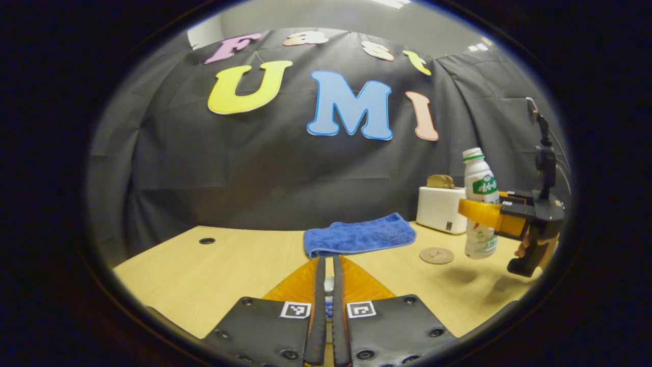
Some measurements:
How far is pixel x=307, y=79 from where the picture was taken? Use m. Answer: Approximately 0.517 m
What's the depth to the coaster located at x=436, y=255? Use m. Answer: Approximately 0.314 m
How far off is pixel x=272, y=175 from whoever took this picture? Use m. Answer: Approximately 0.545 m
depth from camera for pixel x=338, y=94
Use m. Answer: Approximately 0.547 m
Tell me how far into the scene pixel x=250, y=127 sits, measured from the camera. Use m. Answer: Approximately 0.506 m
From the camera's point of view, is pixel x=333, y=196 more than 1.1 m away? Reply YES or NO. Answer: NO
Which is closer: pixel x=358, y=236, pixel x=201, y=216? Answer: Pixel x=358, y=236
